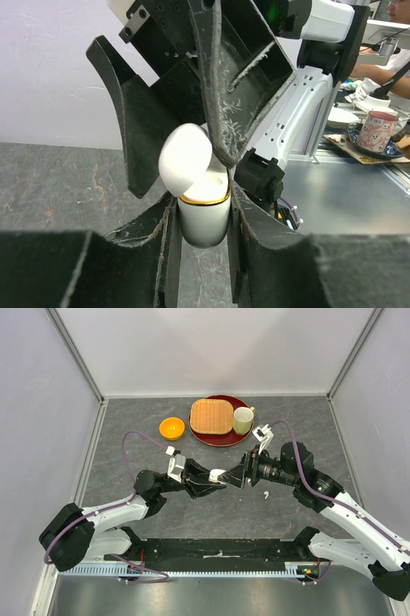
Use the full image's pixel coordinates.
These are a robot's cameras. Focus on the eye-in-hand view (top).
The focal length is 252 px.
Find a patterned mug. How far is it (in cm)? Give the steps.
Position in the image: (374, 132)
Endpoints: (368, 151), (385, 112)
Apparent size = sqrt((385 - 368)^2 + (151 - 112)^2) = 43 px
Real size ≈ 13.4 cm
Depth = focal length * real size / apparent size = 252 * 13.4 / 43 = 78.5 cm
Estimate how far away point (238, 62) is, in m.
0.137
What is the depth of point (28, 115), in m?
0.706
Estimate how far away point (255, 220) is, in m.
0.089
